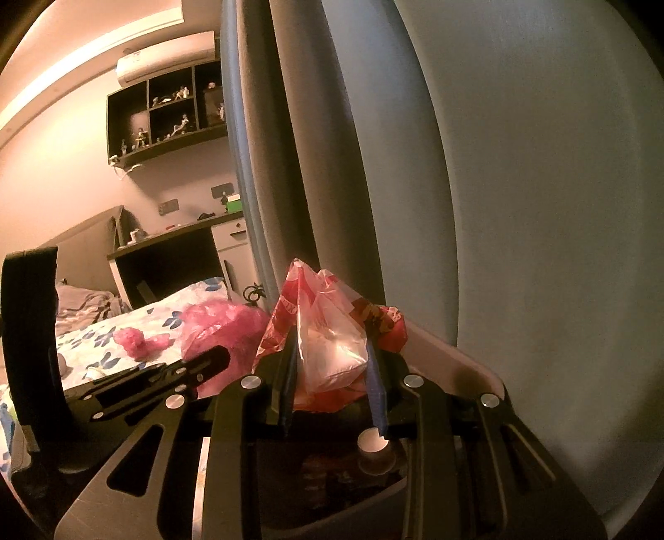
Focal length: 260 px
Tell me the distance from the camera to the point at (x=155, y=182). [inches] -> 62.2 inches.
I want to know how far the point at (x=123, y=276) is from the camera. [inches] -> 47.8 inches.
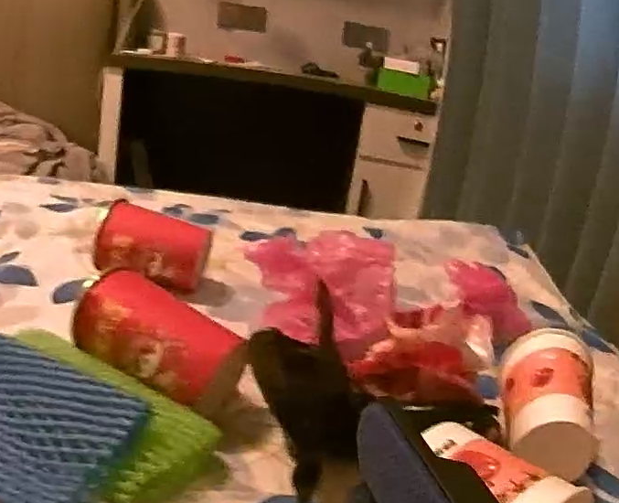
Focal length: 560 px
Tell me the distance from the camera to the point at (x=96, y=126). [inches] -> 64.1 inches.
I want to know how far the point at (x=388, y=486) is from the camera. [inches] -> 4.0 inches.
